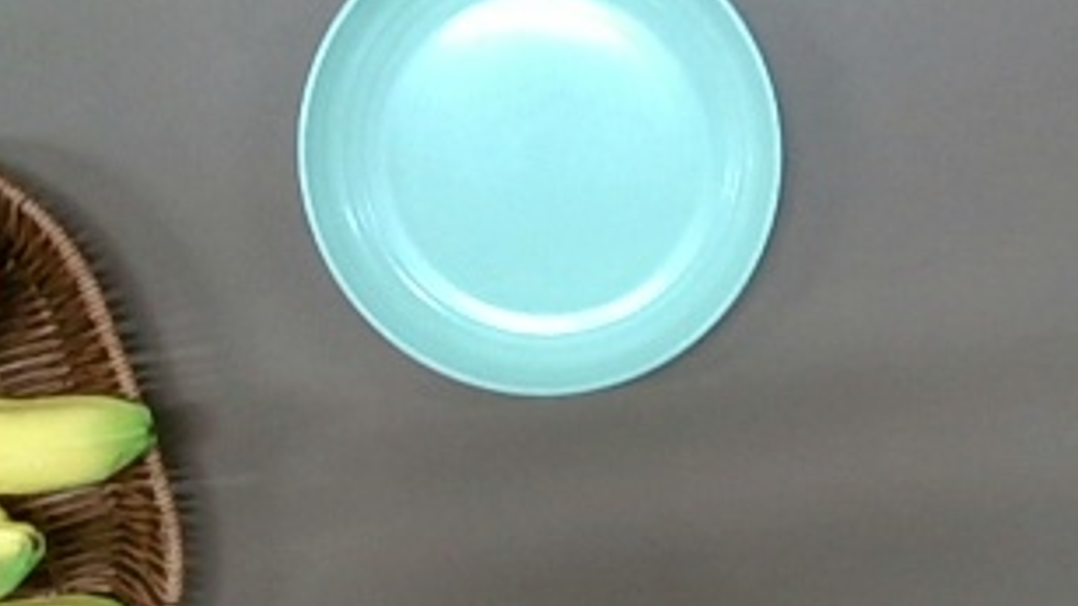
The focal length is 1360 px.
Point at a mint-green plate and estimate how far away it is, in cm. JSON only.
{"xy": [533, 124], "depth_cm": 56.9}
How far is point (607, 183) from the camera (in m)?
0.570
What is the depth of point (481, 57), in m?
0.565
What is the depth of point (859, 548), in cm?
59.6
